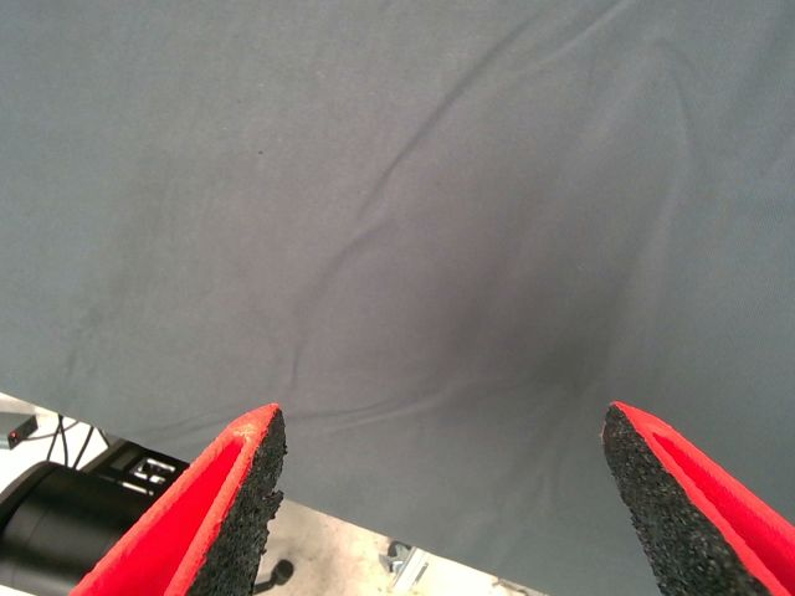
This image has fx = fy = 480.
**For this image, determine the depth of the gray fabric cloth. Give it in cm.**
23.7

